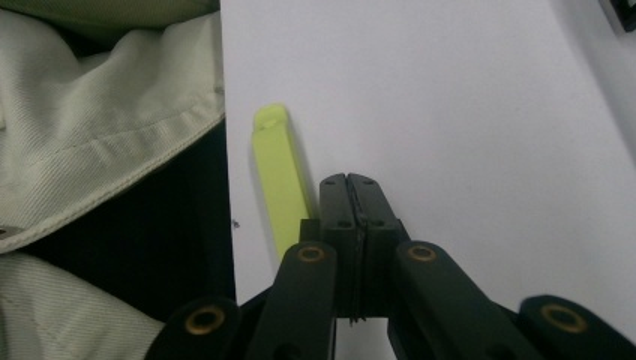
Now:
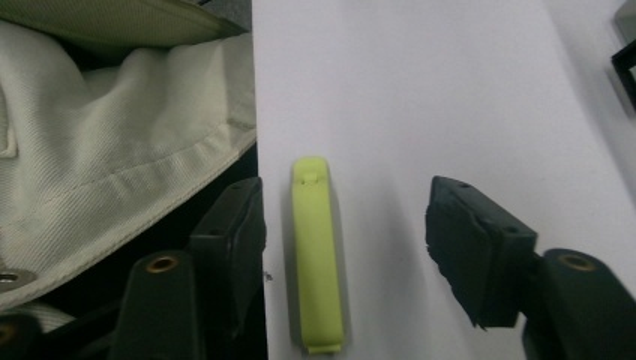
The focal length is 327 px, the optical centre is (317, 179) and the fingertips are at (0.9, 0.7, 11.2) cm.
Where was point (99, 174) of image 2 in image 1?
[81, 139]
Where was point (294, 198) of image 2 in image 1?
[255, 144]
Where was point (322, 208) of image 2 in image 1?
[282, 149]
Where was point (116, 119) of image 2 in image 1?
[98, 89]
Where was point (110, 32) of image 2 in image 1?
[100, 13]
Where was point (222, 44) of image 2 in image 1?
[211, 18]
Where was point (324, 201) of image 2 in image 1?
[283, 142]
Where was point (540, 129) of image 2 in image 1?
[516, 58]
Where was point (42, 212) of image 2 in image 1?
[28, 174]
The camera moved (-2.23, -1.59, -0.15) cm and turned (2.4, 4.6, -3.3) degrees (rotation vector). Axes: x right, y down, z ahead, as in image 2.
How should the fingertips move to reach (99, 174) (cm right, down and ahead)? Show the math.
Same point in image 1: (81, 139)
Lens distortion: small
Without the rotation = (81, 139) rotated by (-2.4, -4.6, 3.3) degrees = (43, 136)
Shift in x = 43 - 99 = -56 px
Pixels from centre = 43 - 317 = -274 px
Depth = (focal length × move right - pixels from centre × move ahead) / shift = (327 × (-2.23) - (-274) × (-0.15)) / (-56) = (-729.21 - 41.1) / (-56) = -770.31 / (-56) = 13.8 cm
Right of the camera = (x - centre x) × depth / focal length = (99 - 317) × 13.8 / 327 = -9.2 cm
Down from the camera = (y - centre y) × depth / focal length = (174 - 179) × 13.8 / 327 = -0.2 cm
Offset = (right, down, depth) - fingertips = (-9.2, -0.2, 13.8) - (0.9, 0.7, 11.2) = (-10.1, -0.9, 2.6) cm
Between the fingers? no
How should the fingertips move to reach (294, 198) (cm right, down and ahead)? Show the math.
Same point in image 1: (255, 144)
Lens distortion: small
Without the rotation = (255, 144) rotated by (-2.4, -4.6, 3.3) degrees = (229, 153)
Shift in x = 229 - 294 = -65 px
Pixels from centre = 229 - 317 = -88 px
Depth = (focal length × move right - pixels from centre × move ahead) / shift = (327 × (-2.23) - (-88) × (-0.15)) / (-65) = (-729.21 - 13.2) / (-65) = -742.41 / (-65) = 11.4 cm
Right of the camera = (x - centre x) × depth / focal length = (294 - 317) × 11.4 / 327 = -0.8 cm
Down from the camera = (y - centre y) × depth / focal length = (198 - 179) × 11.4 / 327 = 0.7 cm
Offset = (right, down, depth) - fingertips = (-0.8, 0.7, 11.4) - (0.9, 0.7, 11.2) = (-1.7, 0.0, 0.2) cm
Between the fingers? yes
